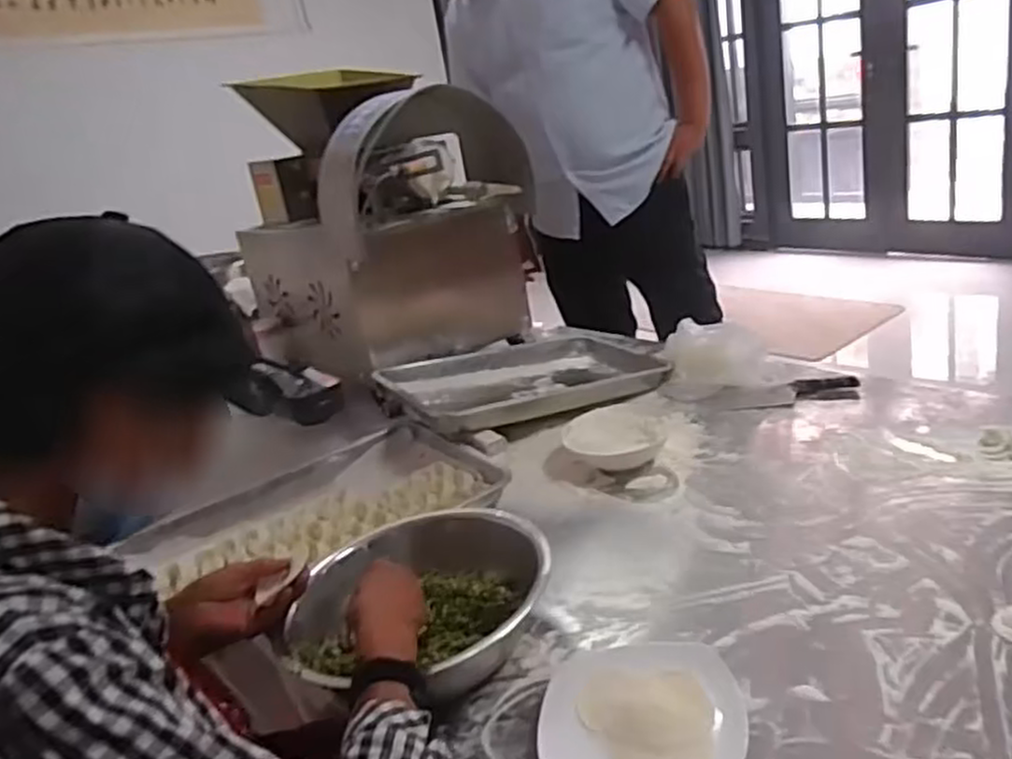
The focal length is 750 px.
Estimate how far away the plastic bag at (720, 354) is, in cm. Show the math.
Edge pixels: (663, 355), (765, 355)
Actual size ≈ 19.2 cm
Size in pixels = 765 − 663 = 102 px
Distance from the camera = focal length × actual size ÷ size in pixels = 750 × 19.2 ÷ 102 = 141.2 cm
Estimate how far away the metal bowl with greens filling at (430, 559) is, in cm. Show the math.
Edge pixels: (289, 611), (533, 611)
Actual size ≈ 26.0 cm
Size in pixels = 533 − 289 = 244 px
Distance from the camera = focal length × actual size ÷ size in pixels = 750 × 26.0 ÷ 244 = 79.9 cm
